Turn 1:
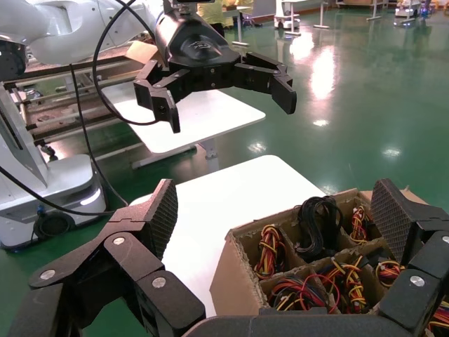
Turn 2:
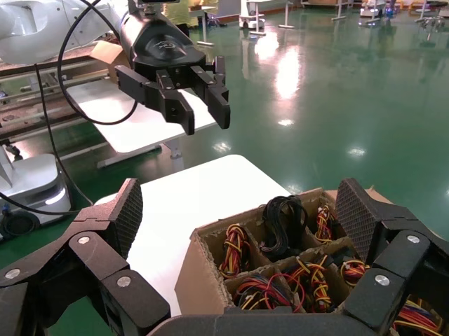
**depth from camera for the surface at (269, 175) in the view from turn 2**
7.1 feet

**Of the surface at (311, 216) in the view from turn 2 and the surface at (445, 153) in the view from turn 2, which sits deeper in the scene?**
The surface at (445, 153) in the view from turn 2

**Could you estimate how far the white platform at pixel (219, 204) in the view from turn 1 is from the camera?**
3.2 feet

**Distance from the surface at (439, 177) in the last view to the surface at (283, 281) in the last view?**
6.9 feet

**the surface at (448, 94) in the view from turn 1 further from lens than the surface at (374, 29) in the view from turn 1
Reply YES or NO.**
NO

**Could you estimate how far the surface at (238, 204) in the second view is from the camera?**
3.2 feet

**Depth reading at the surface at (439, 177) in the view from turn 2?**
6.7 feet

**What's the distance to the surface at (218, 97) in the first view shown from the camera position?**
5.9 feet

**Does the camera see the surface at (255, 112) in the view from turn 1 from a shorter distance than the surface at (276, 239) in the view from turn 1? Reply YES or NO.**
NO

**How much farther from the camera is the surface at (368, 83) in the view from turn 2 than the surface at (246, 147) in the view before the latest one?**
3.7 feet

